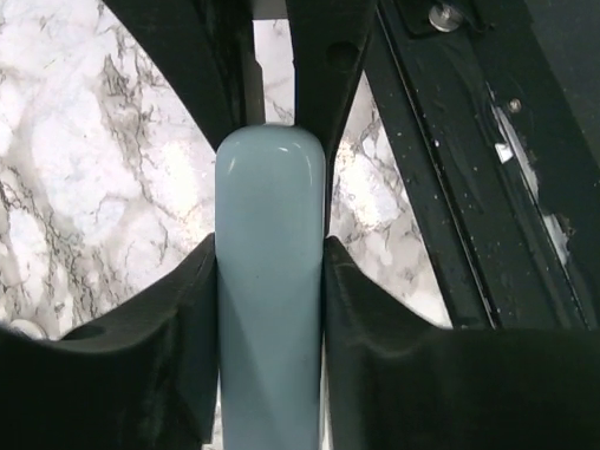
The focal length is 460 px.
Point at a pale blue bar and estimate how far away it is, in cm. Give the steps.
Location: (269, 165)
Endpoints: (219, 295), (320, 297)
Apparent size = √((320 - 219)² + (297 - 295)²) = 101 px
True size ≈ 2.6 cm
Depth = focal length · true size / apparent size = 460 · 2.6 / 101 = 11.8 cm
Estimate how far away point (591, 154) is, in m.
0.376
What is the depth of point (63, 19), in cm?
39.8
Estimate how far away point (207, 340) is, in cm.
11.0
